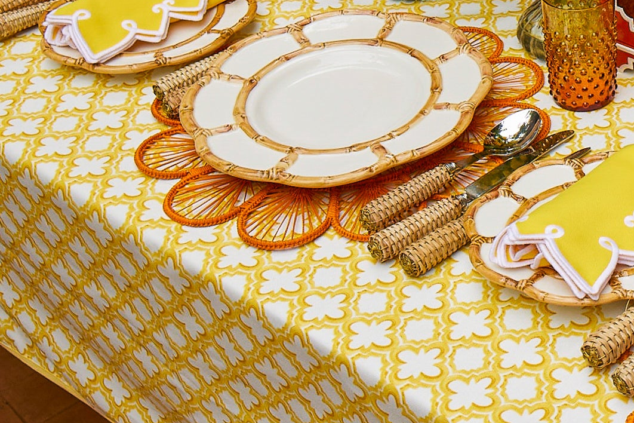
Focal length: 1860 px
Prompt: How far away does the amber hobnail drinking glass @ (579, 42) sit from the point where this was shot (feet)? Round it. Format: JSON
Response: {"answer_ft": 5}

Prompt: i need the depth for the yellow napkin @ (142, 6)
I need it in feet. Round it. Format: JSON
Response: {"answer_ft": 6}

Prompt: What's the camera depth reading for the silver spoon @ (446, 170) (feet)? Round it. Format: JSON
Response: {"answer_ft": 5}

